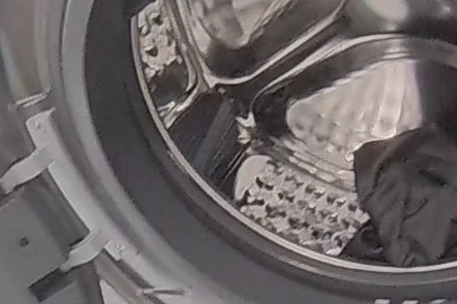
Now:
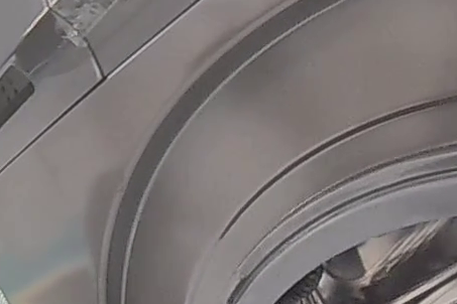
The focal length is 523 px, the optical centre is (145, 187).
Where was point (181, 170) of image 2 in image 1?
out of view
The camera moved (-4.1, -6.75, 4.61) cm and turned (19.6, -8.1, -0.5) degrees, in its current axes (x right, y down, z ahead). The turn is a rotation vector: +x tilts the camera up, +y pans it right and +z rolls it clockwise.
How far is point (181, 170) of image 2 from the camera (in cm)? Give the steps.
Same point in image 1: out of view, so can't triangulate
Estimated depth ≈ 24.1 cm
